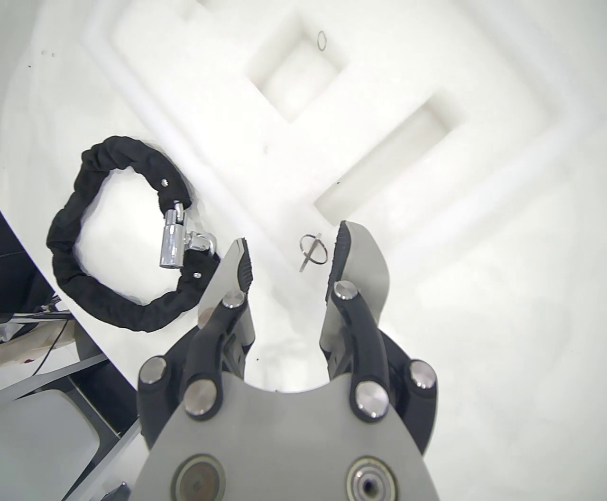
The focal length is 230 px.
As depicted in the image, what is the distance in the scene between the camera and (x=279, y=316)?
0.22m

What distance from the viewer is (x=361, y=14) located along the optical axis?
13.1 cm

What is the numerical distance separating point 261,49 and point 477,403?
33.2 cm

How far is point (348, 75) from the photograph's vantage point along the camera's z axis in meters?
0.14

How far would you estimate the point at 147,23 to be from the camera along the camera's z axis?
161mm

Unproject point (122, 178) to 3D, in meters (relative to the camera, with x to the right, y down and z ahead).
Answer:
(-0.177, -0.068, 0.234)

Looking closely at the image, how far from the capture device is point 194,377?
0.203ft

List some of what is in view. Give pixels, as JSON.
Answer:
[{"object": "key", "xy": [311, 251]}]

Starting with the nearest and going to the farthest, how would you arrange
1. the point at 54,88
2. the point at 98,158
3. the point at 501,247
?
1. the point at 501,247
2. the point at 98,158
3. the point at 54,88

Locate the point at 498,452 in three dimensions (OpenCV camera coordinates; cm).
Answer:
(19.6, 19.6, 18.3)

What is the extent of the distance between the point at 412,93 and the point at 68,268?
14.97 inches

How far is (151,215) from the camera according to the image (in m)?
0.23

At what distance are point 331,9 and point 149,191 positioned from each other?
0.715 ft

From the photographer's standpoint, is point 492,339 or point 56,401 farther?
point 56,401

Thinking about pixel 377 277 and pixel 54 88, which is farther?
pixel 54 88

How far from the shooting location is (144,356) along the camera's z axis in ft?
0.92

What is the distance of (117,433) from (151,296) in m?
0.48

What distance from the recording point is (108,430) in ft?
1.54
